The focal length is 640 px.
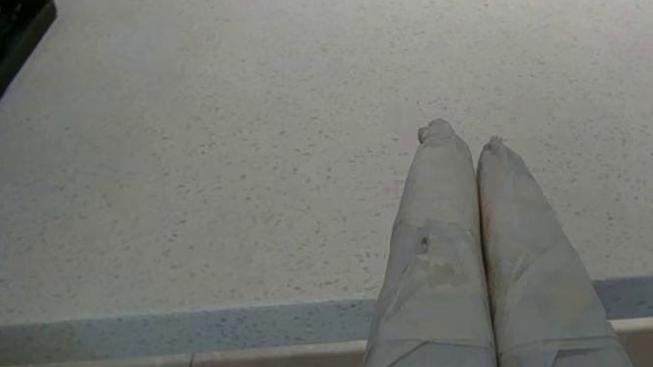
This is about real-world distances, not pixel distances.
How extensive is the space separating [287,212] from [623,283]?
0.191 metres

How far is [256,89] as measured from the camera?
0.474 m

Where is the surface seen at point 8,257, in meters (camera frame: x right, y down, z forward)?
(-0.178, 0.042, 0.384)

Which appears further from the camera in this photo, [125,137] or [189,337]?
[125,137]

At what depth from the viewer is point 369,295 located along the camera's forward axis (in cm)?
32.4

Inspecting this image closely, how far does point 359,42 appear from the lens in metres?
0.505

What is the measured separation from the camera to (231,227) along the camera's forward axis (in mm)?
374

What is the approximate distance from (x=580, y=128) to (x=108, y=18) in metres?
0.412

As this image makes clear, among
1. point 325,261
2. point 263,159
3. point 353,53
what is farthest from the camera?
point 353,53

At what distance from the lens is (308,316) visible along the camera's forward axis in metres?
0.328

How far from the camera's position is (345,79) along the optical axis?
0.470 meters

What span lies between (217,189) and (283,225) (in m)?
0.055

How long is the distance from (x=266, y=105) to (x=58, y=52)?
0.202m

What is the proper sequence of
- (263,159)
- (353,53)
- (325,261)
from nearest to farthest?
1. (325,261)
2. (263,159)
3. (353,53)

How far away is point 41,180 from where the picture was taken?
0.430 m

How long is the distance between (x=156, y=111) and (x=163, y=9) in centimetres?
15.4

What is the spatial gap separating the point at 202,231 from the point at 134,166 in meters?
0.083

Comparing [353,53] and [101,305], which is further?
[353,53]

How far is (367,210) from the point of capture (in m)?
0.367

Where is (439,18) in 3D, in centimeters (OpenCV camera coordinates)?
(9.3, -13.6, 51.8)

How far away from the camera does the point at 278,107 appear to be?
454mm

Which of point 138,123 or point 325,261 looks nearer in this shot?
point 325,261

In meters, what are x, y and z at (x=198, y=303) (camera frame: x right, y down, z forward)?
(-0.065, 0.062, 0.336)
